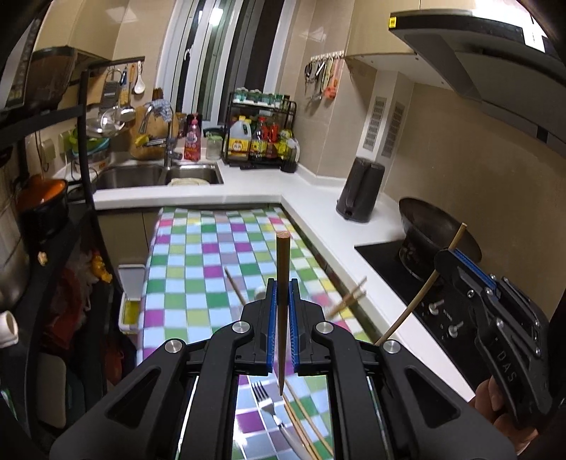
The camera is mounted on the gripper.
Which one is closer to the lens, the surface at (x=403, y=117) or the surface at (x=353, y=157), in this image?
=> the surface at (x=403, y=117)
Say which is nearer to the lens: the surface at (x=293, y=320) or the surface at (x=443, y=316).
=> the surface at (x=293, y=320)
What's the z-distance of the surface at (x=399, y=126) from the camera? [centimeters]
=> ~90.4 centimetres
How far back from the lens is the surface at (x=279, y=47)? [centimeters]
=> ~104.1 centimetres
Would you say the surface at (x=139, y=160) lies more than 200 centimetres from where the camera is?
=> no
